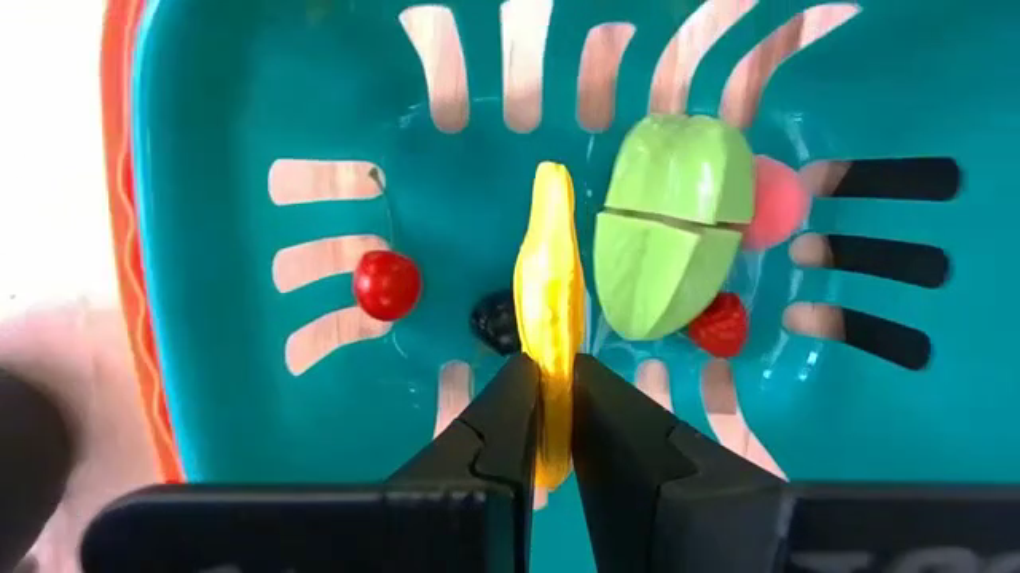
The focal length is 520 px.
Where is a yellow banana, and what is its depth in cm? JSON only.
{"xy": [552, 287], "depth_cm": 11.0}
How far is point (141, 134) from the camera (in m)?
0.106
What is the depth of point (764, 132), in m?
0.188
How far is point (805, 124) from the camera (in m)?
0.183
